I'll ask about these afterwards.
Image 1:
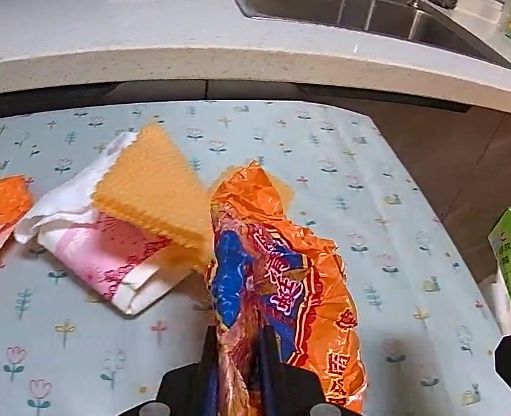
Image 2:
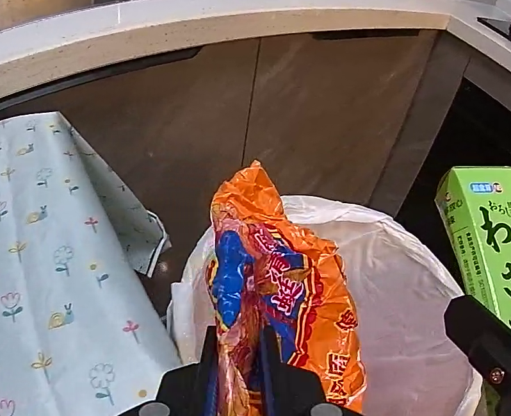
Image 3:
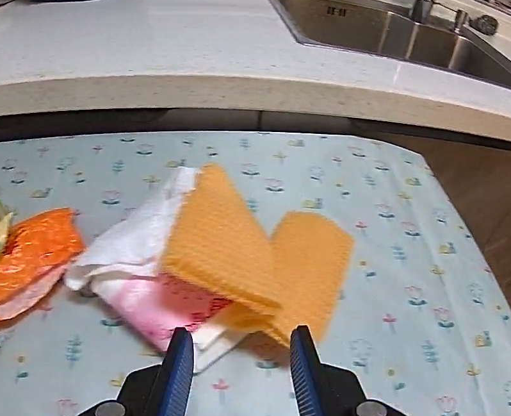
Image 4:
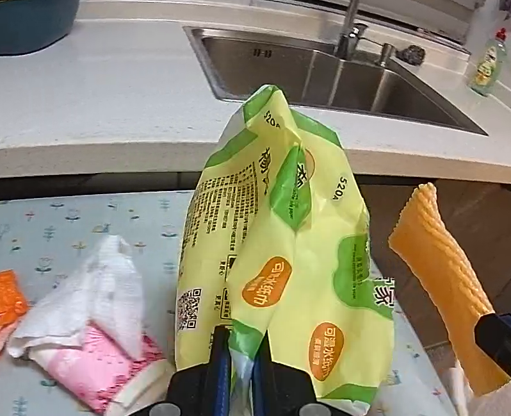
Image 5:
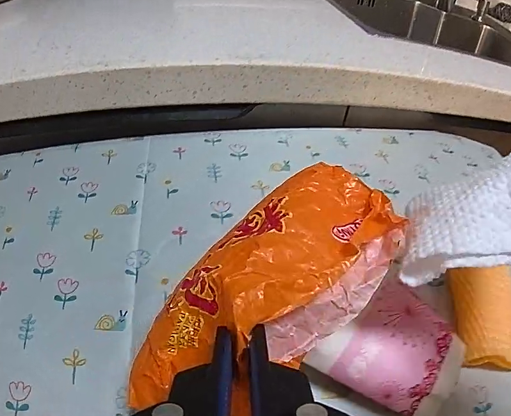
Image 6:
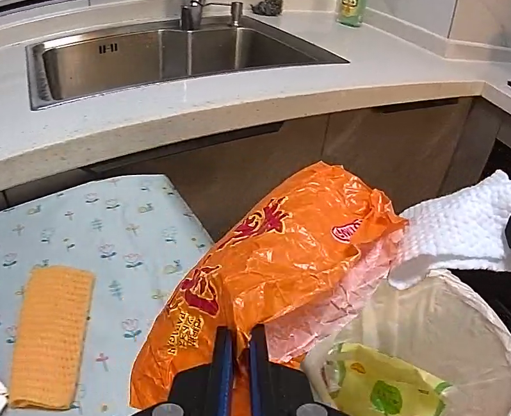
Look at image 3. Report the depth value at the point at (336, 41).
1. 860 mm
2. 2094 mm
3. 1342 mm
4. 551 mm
1. 860 mm
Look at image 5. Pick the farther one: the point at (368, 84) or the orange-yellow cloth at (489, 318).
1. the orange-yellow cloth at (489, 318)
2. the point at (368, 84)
2. the point at (368, 84)
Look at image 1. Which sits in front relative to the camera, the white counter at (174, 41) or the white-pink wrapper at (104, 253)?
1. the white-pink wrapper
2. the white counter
1. the white-pink wrapper
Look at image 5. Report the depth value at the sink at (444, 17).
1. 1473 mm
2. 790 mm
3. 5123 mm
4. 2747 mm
2. 790 mm
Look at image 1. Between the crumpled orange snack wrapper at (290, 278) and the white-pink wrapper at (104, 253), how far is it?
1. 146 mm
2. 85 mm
1. 146 mm
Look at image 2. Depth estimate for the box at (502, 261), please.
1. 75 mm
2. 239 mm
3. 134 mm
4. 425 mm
3. 134 mm
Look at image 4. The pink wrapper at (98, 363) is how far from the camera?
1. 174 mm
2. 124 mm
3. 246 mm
3. 246 mm
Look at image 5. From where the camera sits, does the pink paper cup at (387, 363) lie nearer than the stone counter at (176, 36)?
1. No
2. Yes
2. Yes
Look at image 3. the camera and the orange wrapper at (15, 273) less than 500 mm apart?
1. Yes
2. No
1. Yes
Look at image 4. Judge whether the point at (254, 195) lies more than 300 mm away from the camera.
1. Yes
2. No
2. No
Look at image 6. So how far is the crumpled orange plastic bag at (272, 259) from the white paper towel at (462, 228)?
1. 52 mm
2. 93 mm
2. 93 mm
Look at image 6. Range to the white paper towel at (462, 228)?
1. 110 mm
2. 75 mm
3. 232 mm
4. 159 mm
4. 159 mm
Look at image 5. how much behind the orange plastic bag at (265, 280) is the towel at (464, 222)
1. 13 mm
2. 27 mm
2. 27 mm
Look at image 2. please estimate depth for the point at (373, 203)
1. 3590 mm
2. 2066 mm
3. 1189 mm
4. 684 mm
3. 1189 mm
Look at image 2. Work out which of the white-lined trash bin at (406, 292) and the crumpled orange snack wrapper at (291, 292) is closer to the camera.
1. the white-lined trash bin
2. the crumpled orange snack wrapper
2. the crumpled orange snack wrapper
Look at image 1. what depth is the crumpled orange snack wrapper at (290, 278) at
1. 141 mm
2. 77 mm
1. 141 mm
